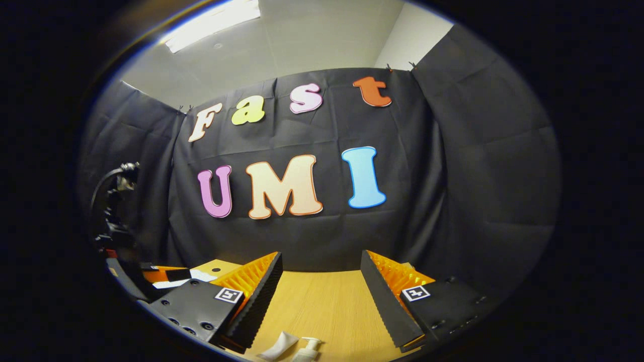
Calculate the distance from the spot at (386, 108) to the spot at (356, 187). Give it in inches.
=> 20.4
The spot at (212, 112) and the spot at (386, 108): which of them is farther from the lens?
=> spot at (212, 112)
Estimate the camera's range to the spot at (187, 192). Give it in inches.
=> 31.4
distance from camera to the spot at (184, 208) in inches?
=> 31.3
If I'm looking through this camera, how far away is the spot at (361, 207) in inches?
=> 27.5
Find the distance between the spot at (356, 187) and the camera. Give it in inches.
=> 28.0
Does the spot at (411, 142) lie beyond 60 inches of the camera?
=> No
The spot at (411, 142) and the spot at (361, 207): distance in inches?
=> 17.1
